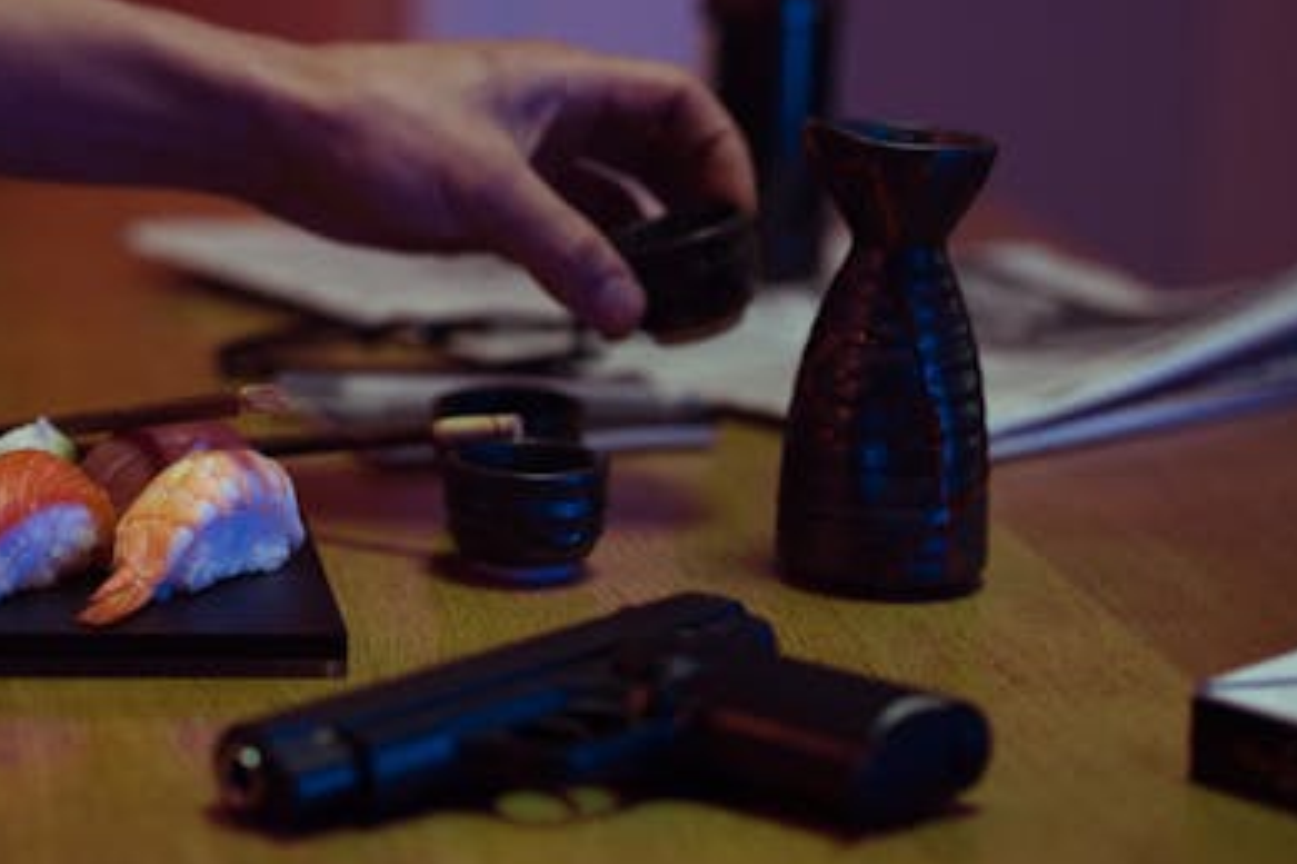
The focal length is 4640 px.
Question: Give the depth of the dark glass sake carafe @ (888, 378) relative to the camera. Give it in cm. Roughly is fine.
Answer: 146 centimeters

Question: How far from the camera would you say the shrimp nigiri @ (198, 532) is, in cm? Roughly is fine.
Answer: 140 centimeters

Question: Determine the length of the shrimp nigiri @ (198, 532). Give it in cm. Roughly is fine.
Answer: 8 centimeters

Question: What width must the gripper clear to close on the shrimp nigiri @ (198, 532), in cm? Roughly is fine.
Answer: 4 centimeters

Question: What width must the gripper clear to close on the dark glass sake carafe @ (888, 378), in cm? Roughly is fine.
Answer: 6 centimeters

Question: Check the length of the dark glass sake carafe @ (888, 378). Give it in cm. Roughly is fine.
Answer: 15 centimeters

